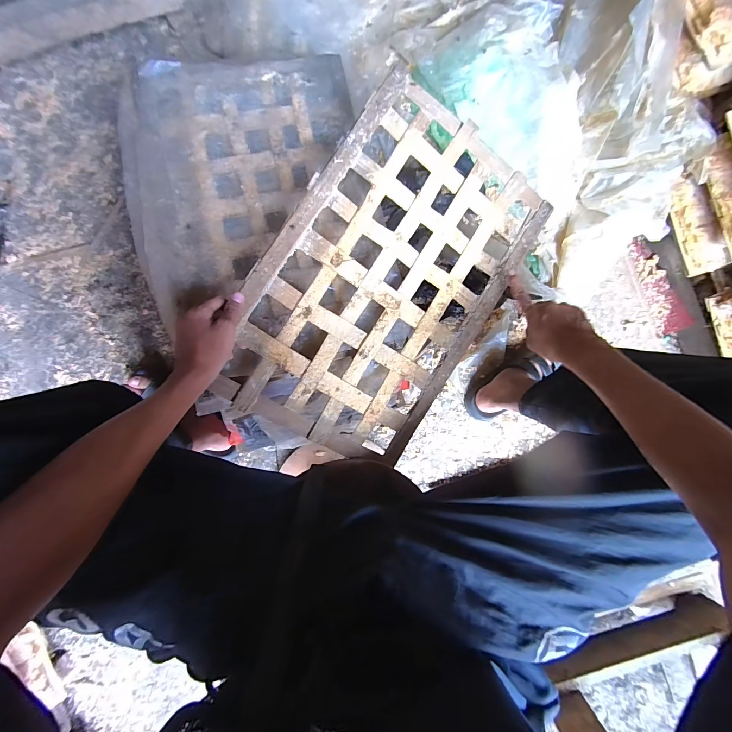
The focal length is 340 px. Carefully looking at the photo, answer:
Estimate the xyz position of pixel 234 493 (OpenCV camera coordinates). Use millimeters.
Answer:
(-145, 141, 374)

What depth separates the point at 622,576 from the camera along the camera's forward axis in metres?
0.35

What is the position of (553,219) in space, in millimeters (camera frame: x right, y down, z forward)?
(391, -305, 708)

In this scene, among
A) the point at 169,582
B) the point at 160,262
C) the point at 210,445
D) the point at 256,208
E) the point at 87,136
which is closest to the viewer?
the point at 169,582

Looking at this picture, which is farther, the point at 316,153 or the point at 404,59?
the point at 404,59

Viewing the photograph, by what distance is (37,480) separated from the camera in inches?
9.96

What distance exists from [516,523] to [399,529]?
135 millimetres

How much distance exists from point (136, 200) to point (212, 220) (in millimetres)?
112

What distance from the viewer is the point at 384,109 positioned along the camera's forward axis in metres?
0.47

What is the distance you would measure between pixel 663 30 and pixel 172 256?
0.83m

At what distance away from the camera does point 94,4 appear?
2.133ft

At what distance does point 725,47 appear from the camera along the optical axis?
527mm

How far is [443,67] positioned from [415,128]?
29.1 cm

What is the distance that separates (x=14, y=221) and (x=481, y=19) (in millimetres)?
1037

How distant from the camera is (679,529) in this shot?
1.070 feet

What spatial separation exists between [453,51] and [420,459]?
82.1 cm

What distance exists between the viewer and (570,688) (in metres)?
0.69

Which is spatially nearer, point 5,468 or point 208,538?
point 5,468

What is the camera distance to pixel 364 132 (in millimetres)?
471

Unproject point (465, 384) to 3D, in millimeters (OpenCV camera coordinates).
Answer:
(231, 42, 787)

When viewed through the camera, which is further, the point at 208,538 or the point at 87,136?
the point at 87,136

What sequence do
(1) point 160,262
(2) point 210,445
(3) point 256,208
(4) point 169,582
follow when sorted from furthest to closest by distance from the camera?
(2) point 210,445, (3) point 256,208, (1) point 160,262, (4) point 169,582

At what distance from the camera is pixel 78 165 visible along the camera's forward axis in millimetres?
764
